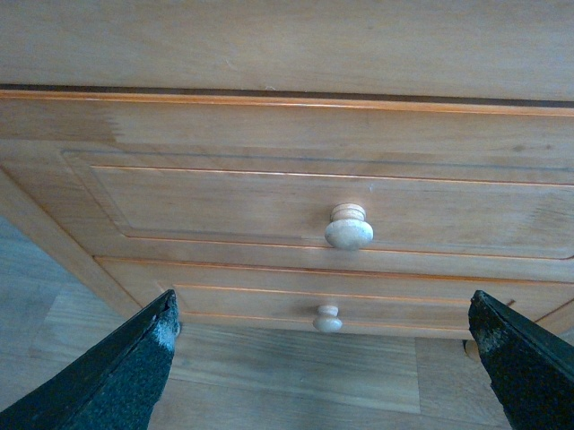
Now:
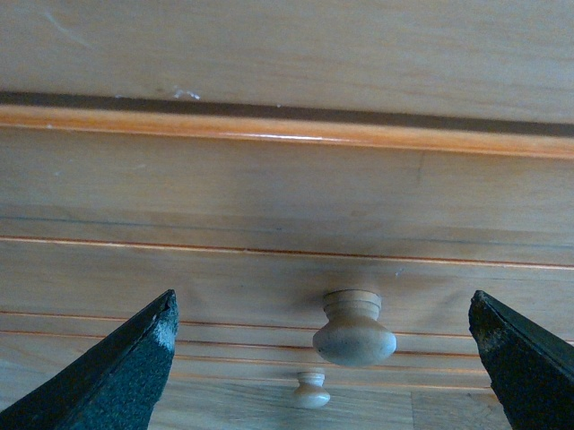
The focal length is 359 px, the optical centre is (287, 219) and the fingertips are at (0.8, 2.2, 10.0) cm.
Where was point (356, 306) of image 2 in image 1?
[349, 212]
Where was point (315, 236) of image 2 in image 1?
[323, 161]
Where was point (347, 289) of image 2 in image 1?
[343, 203]
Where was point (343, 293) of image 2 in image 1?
[342, 205]
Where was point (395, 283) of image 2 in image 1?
[371, 197]
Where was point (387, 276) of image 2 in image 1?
[365, 190]
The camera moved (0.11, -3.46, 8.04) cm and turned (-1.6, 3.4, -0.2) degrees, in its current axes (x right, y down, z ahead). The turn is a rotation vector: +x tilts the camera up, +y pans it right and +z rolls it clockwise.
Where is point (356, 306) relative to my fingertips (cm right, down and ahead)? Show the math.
Match in image 1: (349, 212)
Lens distortion: small
Corrected for the turn = (349, 212) rotated by (1.6, -3.4, 0.2) degrees = (327, 202)
Shift in y = 202 - 306 = -104 px
Pixels from centre = 202 - 219 = -17 px
Depth = (focal length * move down - pixels from centre * move ahead) / shift = (359 * (-3.46) - (-17) * 8.04) / (-104) = (-1242.14 - (-136.68)) / (-104) = -1105.46 / (-104) = 10.6 cm
Right of the camera = (x - centre x) * depth / focal length = (356 - 287) * 10.6 / 359 = 2.0 cm
Down from the camera = (y - centre y) * depth / focal length = (306 - 219) * 10.6 / 359 = 2.6 cm
Offset = (right, down, depth) - fingertips = (2.0, 2.6, 10.6) - (0.8, 2.2, 10.0) = (1.2, 0.4, 0.6) cm
Would closing now pinch that exact spot? yes
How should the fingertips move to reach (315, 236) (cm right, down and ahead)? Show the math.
Match in image 1: (323, 161)
Lens distortion: small
Corrected for the turn = (323, 161) rotated by (1.6, -3.4, 0.2) degrees = (302, 151)
Shift in y = 151 - 236 = -85 px
Pixels from centre = 151 - 219 = -68 px
Depth = (focal length * move down - pixels from centre * move ahead) / shift = (359 * (-3.46) - (-68) * 8.04) / (-85) = (-1242.14 - (-546.72)) / (-85) = -695.42 / (-85) = 8.2 cm
Right of the camera = (x - centre x) * depth / focal length = (315 - 287) * 8.2 / 359 = 0.6 cm
Down from the camera = (y - centre y) * depth / focal length = (236 - 219) * 8.2 / 359 = 0.4 cm
Offset = (right, down, depth) - fingertips = (0.6, 0.4, 8.2) - (0.8, 2.2, 10.0) = (-0.2, -1.8, -1.8) cm
Would closing now pinch that exact spot? no
